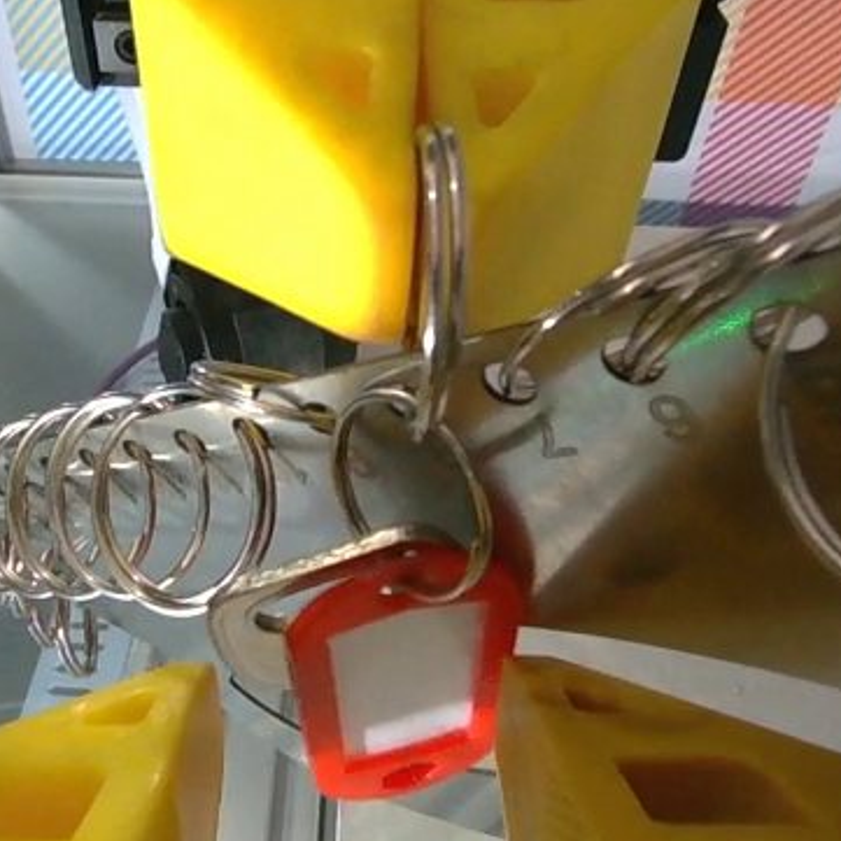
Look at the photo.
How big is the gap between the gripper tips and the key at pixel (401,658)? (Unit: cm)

0.7 cm

